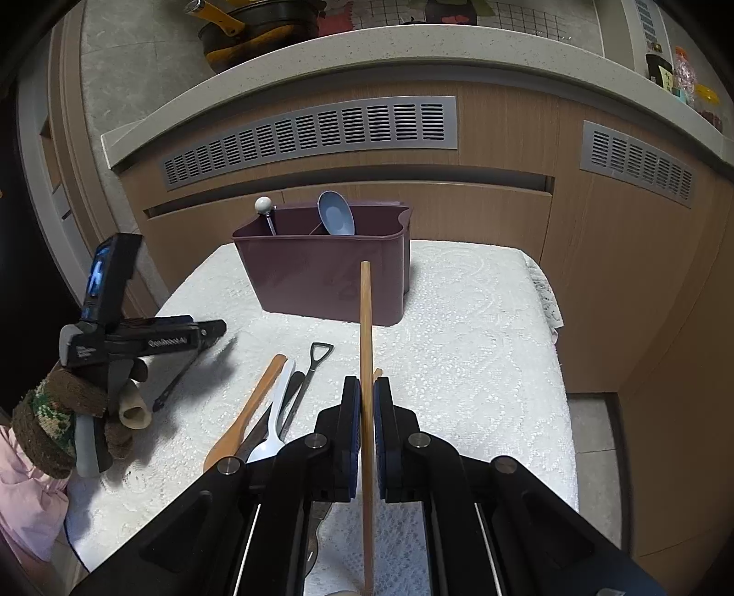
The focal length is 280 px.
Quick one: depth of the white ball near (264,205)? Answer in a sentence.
The camera depth at the white ball near (264,205) is 12.1 inches.
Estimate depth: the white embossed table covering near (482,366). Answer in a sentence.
The distance from the camera to the white embossed table covering near (482,366) is 9.6 inches.
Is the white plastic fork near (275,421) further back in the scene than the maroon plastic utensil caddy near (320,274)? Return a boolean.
False
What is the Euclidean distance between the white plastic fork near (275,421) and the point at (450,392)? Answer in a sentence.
The actual distance between the white plastic fork near (275,421) and the point at (450,392) is close to 5.9 inches.
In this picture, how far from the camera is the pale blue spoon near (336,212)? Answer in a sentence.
From where the picture was taken, the pale blue spoon near (336,212) is about 11.5 inches away.
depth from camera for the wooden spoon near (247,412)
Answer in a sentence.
In camera coordinates, the wooden spoon near (247,412) has a depth of 9.0 inches.
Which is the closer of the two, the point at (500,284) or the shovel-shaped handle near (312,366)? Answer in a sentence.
When the point at (500,284) and the shovel-shaped handle near (312,366) are compared by distance to the camera, the closer is the shovel-shaped handle near (312,366).
